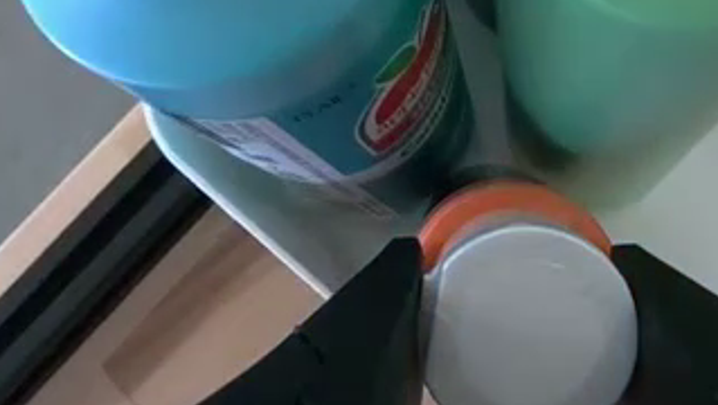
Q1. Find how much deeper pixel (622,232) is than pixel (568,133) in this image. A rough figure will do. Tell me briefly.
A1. By about 7 cm.

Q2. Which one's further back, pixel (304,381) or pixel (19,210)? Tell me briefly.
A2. Pixel (19,210) is farther.

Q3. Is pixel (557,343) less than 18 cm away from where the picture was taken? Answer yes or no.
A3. yes

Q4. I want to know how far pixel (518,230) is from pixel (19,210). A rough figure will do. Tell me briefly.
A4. ~124 cm

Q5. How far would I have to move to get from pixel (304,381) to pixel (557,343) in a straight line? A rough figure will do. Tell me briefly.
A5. About 3 cm, straight-line.

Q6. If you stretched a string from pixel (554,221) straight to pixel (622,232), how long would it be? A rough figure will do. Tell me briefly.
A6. Best guess: 12 cm.

